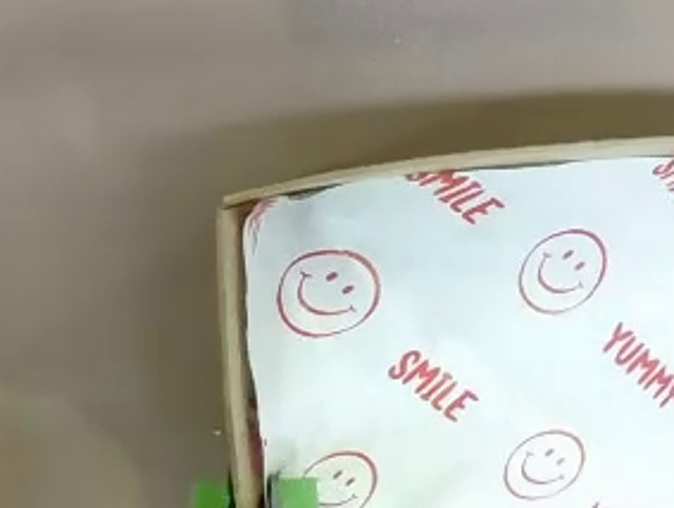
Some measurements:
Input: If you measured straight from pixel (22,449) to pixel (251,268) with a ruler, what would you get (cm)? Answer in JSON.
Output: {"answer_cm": 6.1}
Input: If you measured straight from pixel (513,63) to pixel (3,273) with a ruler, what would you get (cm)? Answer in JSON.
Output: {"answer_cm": 9.8}
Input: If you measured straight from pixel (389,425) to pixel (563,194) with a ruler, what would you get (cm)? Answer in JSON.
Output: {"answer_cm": 5.5}
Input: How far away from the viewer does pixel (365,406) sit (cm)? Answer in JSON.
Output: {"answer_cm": 16.2}
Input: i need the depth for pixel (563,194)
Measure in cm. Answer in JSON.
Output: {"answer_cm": 15.2}
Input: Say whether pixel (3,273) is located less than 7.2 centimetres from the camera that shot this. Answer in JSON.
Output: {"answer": false}
